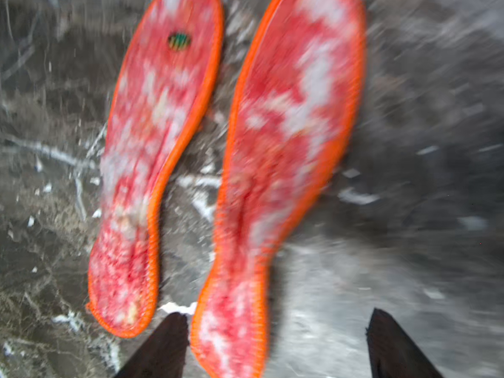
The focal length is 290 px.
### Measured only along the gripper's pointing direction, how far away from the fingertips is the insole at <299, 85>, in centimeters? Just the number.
10.9

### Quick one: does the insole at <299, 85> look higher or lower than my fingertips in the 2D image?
higher

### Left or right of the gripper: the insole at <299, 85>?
right

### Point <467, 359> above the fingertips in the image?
no

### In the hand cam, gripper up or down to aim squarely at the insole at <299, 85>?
up

